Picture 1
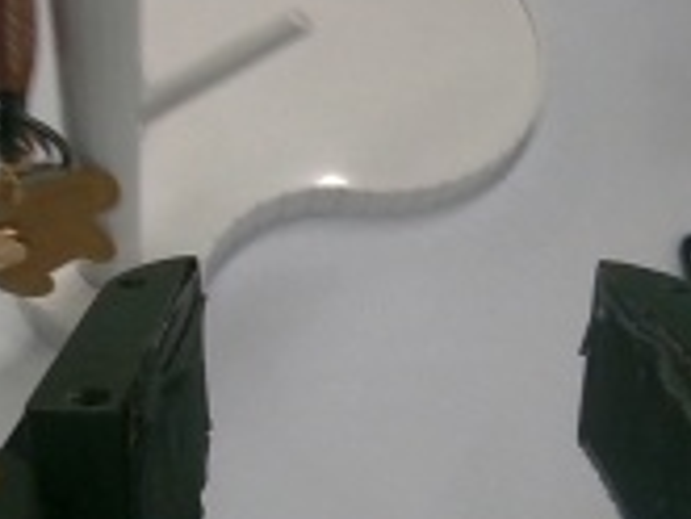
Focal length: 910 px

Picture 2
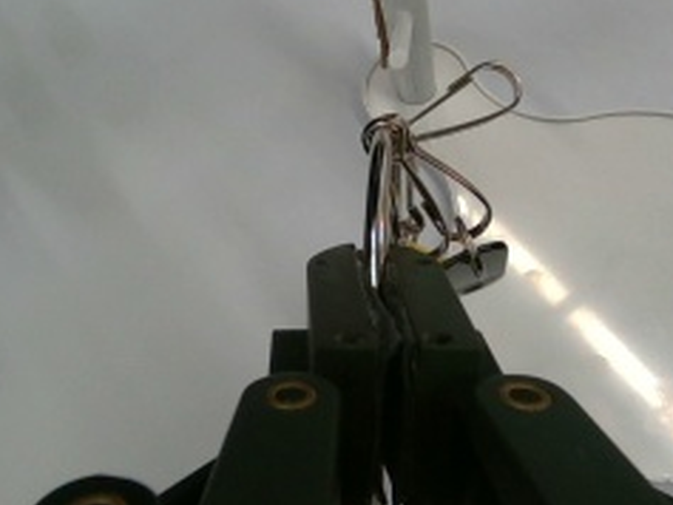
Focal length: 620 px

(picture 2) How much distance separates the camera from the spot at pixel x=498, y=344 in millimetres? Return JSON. {"estimate_mm": 281}
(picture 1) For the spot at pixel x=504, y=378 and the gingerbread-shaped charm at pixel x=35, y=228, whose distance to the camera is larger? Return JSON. {"estimate": "spot at pixel x=504, y=378"}
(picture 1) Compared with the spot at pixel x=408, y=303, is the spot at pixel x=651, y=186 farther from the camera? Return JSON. {"estimate": true}
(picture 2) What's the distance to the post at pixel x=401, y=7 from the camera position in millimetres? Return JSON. {"estimate_mm": 256}
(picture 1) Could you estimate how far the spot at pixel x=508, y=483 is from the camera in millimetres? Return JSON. {"estimate_mm": 289}
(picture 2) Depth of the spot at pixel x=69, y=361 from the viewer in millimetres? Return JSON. {"estimate_mm": 338}
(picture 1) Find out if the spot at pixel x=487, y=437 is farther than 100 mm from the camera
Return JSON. {"estimate": true}
